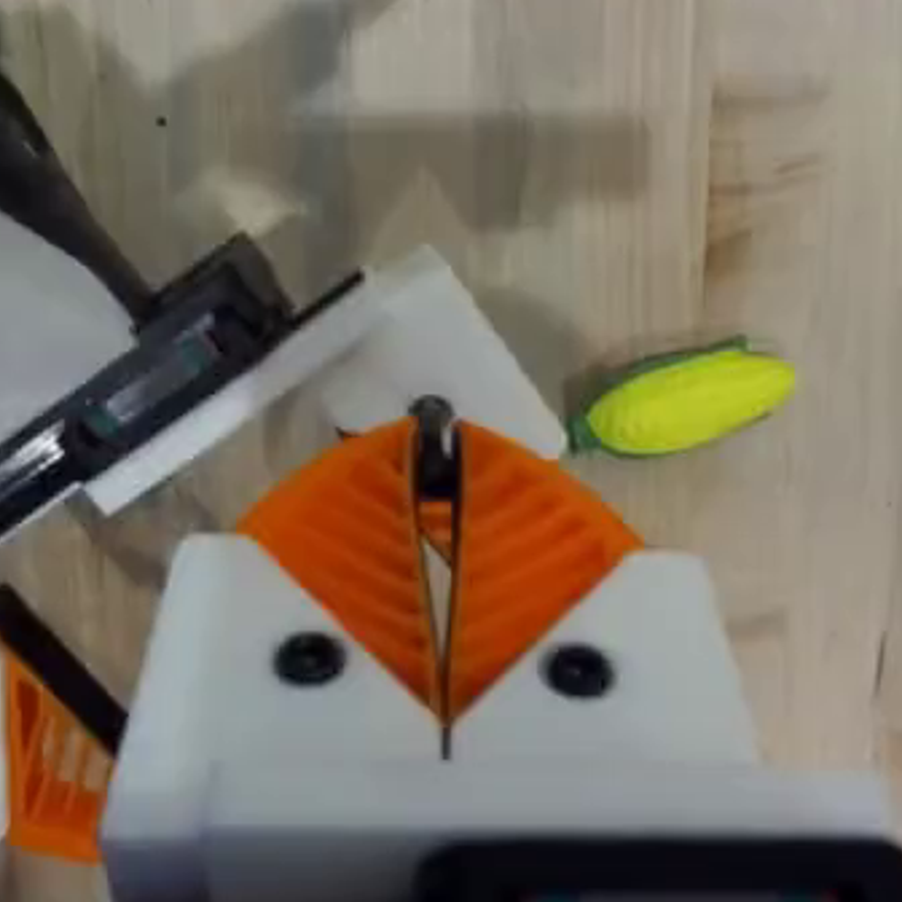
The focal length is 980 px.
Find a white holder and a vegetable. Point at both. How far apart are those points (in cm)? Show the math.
White holder: at (414, 347), depth ≈ 20.8 cm
Vegetable: at (685, 404), depth ≈ 37.9 cm
Gap across the image ≈ 10.4 cm
Depth gap = 37.9 - 20.8 = 17.1 cm
Distance = sqrt(gap across the image^2 + depth gap^2) = sqrt(10.4^2 + 17.1^2) = 20.0 cm
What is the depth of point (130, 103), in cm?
36.7
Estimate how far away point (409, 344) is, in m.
0.21
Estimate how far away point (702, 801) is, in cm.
9.8
